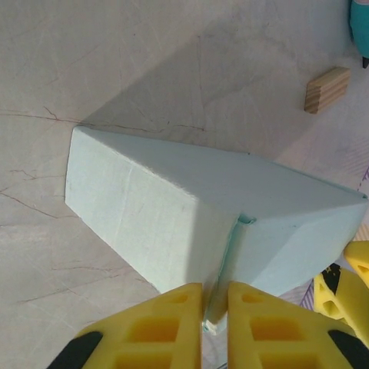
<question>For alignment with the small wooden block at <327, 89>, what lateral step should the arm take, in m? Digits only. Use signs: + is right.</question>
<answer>+0.11</answer>
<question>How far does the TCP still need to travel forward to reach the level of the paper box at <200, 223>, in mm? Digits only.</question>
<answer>12</answer>
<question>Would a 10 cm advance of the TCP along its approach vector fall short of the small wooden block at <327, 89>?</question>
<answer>yep</answer>
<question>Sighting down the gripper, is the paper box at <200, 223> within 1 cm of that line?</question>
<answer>nope</answer>
